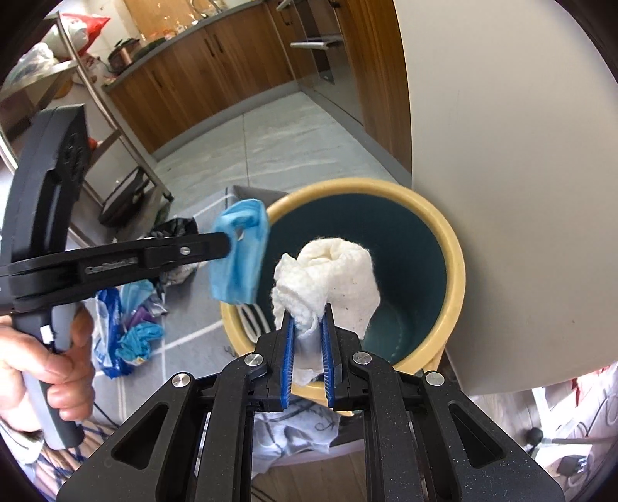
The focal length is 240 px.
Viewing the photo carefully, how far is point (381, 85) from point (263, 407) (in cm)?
57.3

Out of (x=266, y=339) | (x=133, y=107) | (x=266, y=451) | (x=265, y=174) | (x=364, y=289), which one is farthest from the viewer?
(x=133, y=107)

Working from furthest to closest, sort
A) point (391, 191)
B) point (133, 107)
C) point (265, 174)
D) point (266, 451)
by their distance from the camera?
1. point (133, 107)
2. point (265, 174)
3. point (266, 451)
4. point (391, 191)

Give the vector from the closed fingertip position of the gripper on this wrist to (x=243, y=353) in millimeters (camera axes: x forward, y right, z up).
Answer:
(73, -63, -55)

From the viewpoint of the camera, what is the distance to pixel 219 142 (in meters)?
1.225

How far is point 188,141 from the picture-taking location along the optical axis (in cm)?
144.3

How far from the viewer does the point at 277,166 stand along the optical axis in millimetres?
856

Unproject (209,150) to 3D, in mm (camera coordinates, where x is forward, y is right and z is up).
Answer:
(1192, -582, 603)

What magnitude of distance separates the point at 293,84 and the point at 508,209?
66.41 inches

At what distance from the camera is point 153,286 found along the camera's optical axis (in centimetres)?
30.1

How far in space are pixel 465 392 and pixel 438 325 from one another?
0.926ft

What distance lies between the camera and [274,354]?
8.1 cm

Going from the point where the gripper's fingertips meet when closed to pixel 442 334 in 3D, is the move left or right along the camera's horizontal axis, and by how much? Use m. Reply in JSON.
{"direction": "right", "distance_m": 0.106}

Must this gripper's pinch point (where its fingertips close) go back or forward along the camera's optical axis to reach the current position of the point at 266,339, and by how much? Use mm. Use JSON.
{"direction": "back", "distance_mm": 39}

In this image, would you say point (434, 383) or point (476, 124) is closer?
point (434, 383)

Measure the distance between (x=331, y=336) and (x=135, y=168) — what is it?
3.833ft

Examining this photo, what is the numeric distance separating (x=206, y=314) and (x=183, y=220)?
0.177 m

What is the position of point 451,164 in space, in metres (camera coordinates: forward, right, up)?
(0.191, 0.139, 0.089)

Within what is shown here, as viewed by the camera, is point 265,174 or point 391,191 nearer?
point 391,191

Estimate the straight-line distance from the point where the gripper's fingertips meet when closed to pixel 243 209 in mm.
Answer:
90

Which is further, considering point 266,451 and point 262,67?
point 262,67

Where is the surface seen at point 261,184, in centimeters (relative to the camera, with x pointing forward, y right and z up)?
(81.6, -17.4, 25.3)

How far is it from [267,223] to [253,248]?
0.021m

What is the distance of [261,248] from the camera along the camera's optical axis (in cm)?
16.8

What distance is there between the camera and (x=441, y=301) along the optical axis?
195 mm

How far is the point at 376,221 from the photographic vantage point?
312mm

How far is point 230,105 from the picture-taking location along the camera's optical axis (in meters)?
1.345
